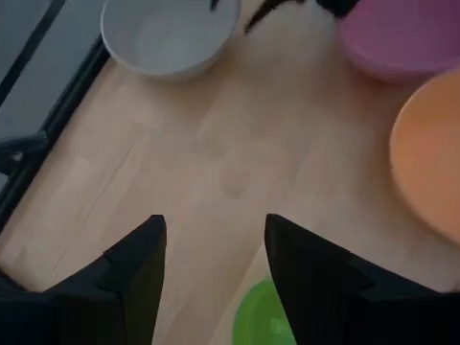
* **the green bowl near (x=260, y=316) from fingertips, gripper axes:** 0.063 m to the right, 0.199 m down and 0.163 m forward
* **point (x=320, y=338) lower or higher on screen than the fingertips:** lower
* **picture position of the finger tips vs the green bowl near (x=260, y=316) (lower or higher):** higher
